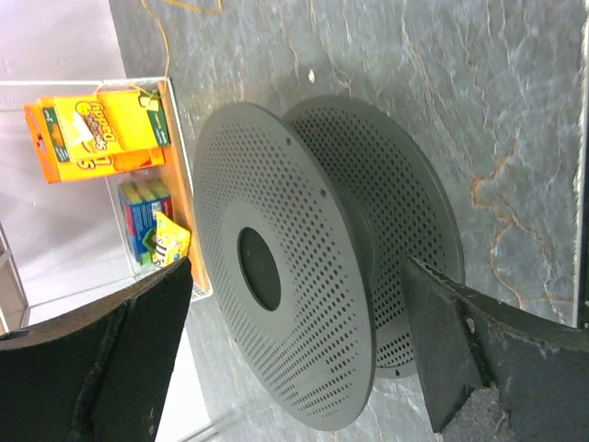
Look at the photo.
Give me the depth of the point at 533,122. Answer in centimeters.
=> 13.7 centimeters.
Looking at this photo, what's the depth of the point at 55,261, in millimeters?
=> 656 millimeters.
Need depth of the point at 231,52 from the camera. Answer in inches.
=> 12.4 inches.
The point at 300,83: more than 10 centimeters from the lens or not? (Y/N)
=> Y.
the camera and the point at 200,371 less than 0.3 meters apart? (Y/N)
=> N.
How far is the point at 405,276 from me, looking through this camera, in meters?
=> 0.144 meters.
